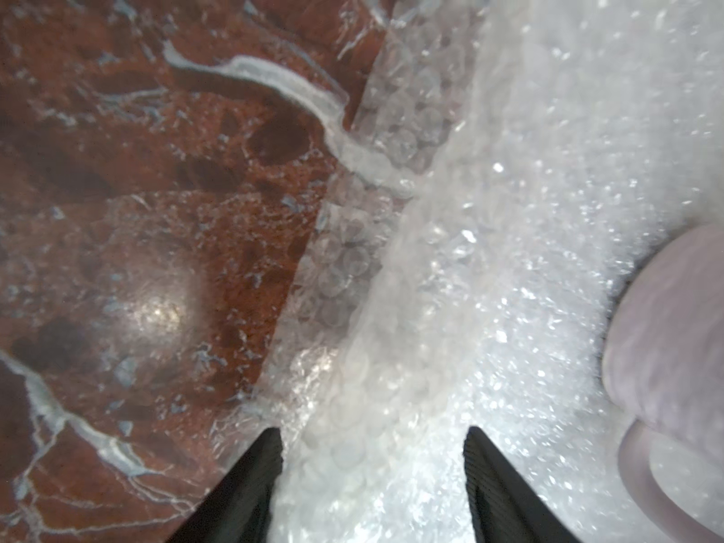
Would the bubble wrap at (629, 130) get closer to the centre if the camera's view shifted left?
A. yes
B. no
B
Would the NumPy slice img[:, img.shape[1] // 2:] include the mug at (707, 336)?
A. yes
B. no
A
